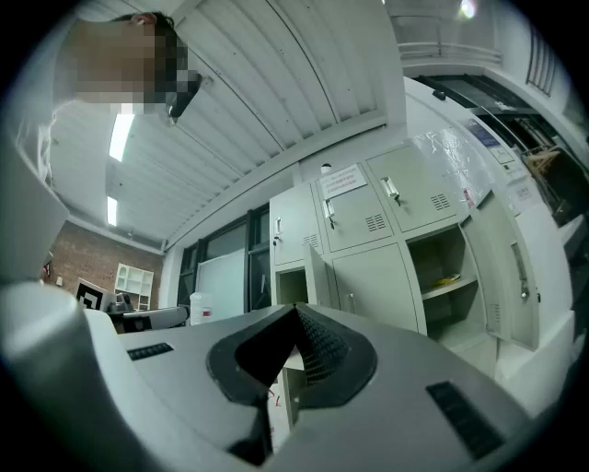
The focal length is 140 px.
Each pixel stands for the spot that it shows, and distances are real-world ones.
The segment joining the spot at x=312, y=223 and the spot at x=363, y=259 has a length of 0.28 m.
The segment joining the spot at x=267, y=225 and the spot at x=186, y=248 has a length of 2.77 m.
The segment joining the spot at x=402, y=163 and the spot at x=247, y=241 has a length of 1.85 m.
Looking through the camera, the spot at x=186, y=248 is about 3.14 m away.
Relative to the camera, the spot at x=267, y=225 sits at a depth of 2.02 m.
